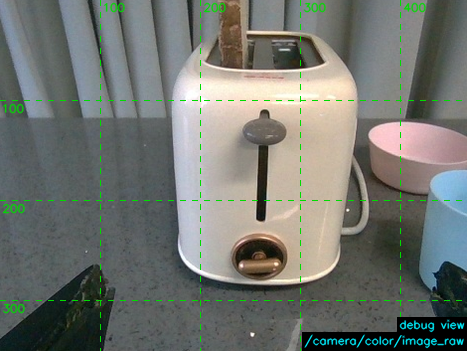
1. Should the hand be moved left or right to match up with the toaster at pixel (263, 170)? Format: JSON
{"value": "right"}
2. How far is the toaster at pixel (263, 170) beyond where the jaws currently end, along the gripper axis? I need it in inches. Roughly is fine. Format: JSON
{"value_in": 6}
